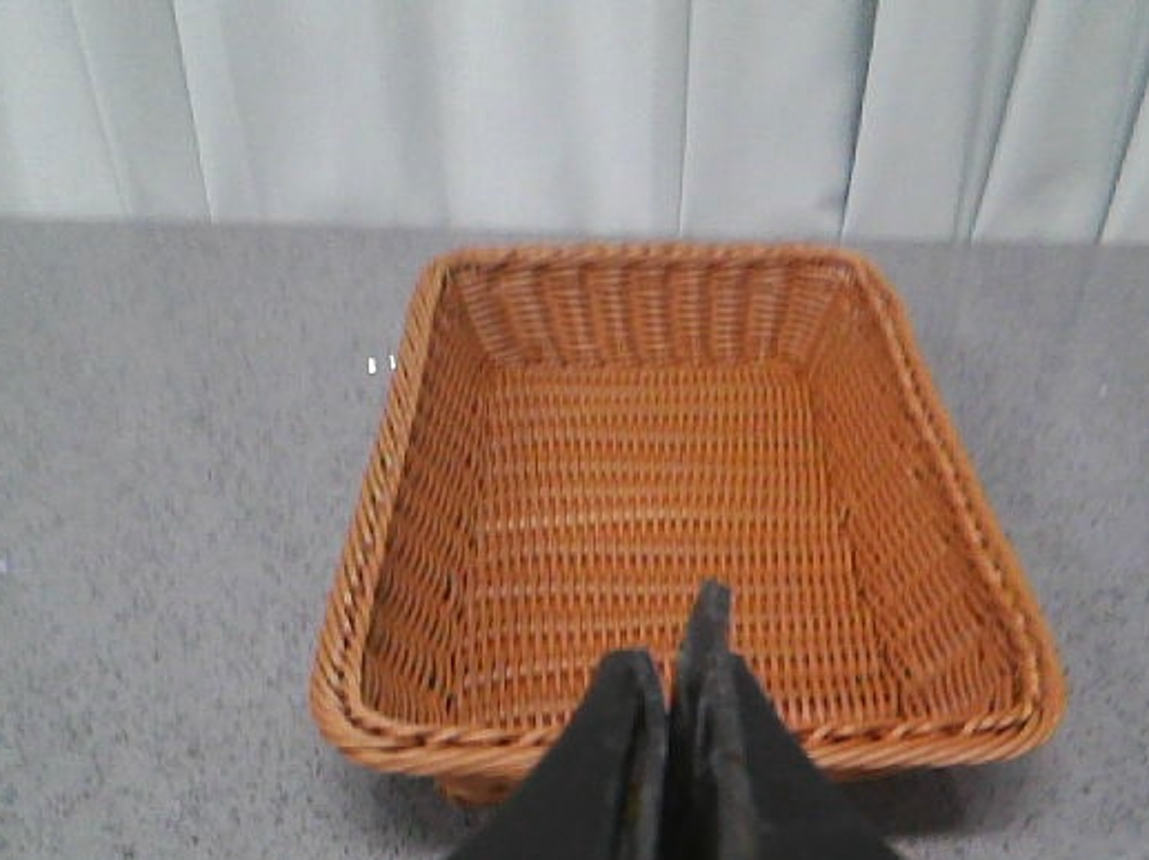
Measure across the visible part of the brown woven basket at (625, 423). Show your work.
Real span ≈ 24.2 cm
Edge pixels: (350, 533), (982, 492)
Span in the image = √((982 - 350)² + (533 - 492)²) = 633 px
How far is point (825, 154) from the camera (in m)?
0.73
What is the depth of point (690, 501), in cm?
50.6
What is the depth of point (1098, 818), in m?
0.40
